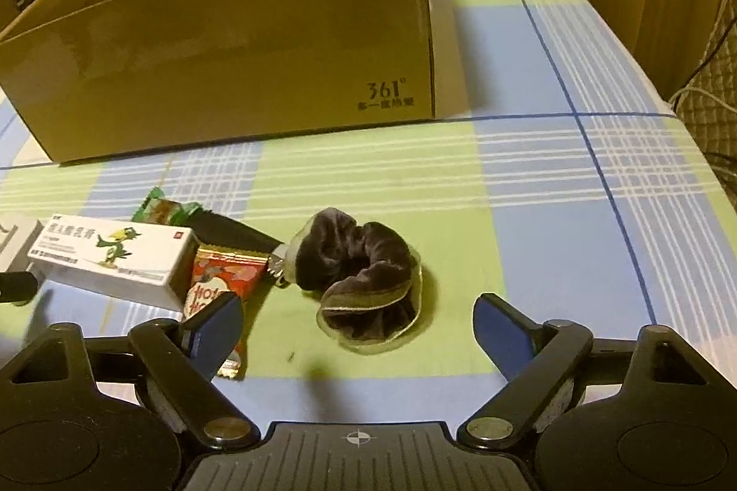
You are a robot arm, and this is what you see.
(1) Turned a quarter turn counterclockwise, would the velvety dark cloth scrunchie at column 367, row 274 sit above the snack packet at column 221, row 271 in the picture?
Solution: yes
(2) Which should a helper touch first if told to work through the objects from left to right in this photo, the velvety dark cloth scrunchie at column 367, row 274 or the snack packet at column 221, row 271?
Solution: the snack packet
